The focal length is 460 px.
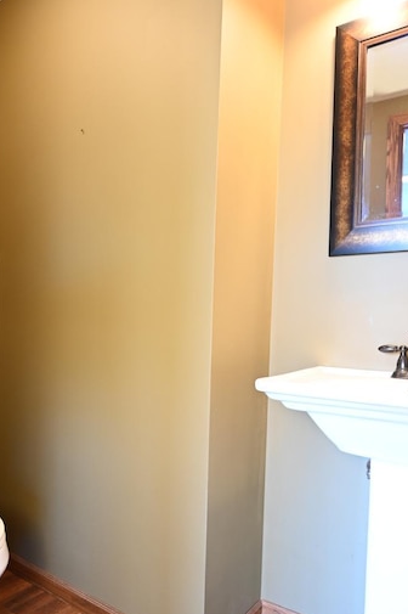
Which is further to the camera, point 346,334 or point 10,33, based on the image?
point 10,33

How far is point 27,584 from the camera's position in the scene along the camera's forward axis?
1.69 metres

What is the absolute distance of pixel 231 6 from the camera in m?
1.36

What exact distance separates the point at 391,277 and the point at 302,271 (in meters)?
0.28

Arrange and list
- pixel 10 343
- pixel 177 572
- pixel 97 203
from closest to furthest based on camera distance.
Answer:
pixel 177 572
pixel 97 203
pixel 10 343

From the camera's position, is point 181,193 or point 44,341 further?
point 44,341

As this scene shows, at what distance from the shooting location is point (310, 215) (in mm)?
1553

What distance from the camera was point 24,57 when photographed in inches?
71.7

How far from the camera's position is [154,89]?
144cm

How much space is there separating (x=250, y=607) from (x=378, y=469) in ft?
2.59

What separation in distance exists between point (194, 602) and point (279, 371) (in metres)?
0.76

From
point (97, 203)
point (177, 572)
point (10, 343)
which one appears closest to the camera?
point (177, 572)

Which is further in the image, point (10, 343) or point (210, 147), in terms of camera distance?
point (10, 343)

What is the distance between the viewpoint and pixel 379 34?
1461 millimetres

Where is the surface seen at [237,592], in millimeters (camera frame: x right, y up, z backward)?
(105, -924, -1419)

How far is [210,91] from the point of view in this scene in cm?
133

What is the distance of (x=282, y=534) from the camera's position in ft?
5.03

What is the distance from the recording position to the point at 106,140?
60.8 inches

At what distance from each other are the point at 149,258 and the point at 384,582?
1.06 metres

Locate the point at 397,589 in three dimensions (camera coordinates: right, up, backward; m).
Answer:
(0.45, -0.67, -1.06)

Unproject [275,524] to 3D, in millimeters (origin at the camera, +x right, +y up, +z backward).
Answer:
(241, -757, -1548)

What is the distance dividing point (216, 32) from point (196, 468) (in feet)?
3.99

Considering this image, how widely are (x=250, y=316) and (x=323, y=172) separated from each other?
521 mm
